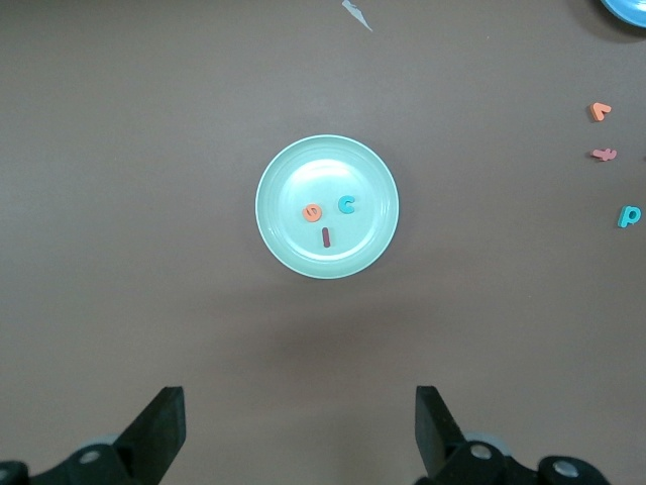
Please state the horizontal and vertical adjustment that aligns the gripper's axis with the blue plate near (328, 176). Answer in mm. It's 13 mm to the right and 127 mm up.
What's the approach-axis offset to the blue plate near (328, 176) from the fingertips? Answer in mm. 399 mm or so.
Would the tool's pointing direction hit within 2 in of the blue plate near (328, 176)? No.
